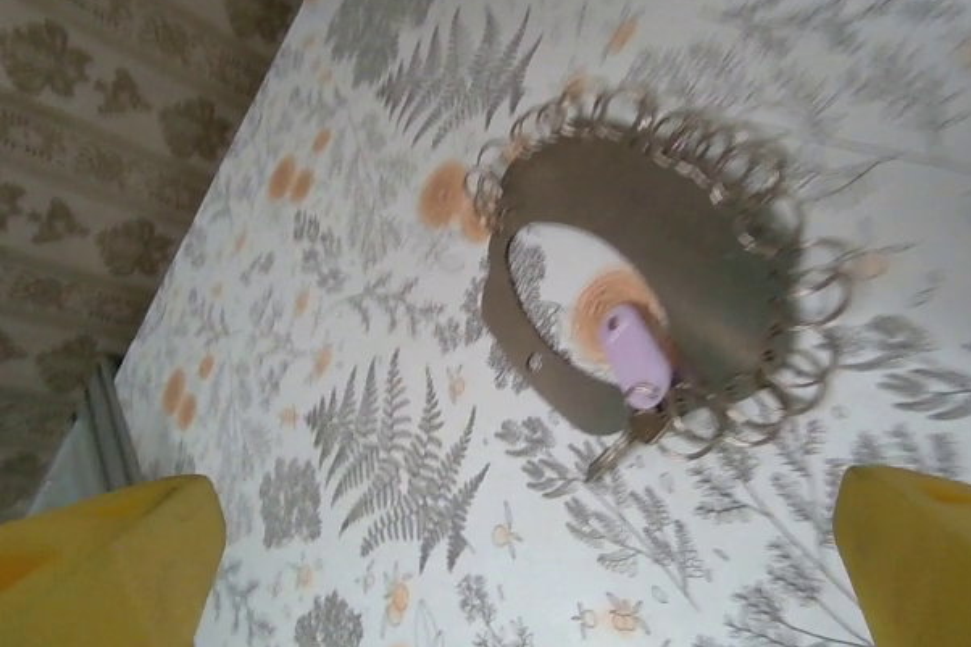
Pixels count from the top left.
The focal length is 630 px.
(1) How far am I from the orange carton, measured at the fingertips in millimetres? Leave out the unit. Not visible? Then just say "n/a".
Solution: n/a
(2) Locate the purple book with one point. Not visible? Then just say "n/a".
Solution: n/a
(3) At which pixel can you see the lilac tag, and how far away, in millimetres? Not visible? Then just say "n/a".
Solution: x=633, y=352, 249mm
